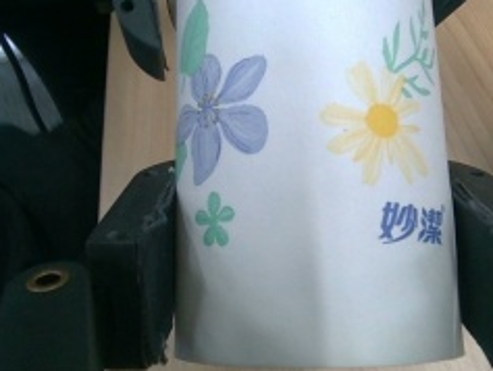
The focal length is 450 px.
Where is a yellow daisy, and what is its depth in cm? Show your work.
Pixel: (373, 136)
Endpoints: (363, 63), (378, 176)
Span in pixels = sqrt((378 - 363)**2 + (176 - 63)**2) = 114 px
True span ~ 1.9 cm
Depth = focal length * true span / span in pixels = 450 * 1.9 / 114 = 7.5 cm
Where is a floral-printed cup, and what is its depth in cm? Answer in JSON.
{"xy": [319, 286], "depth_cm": 6.9}
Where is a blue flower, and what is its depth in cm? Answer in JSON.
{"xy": [217, 119], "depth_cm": 7.7}
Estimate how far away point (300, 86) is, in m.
0.074
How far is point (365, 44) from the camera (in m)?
0.076
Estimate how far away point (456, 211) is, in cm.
8.5
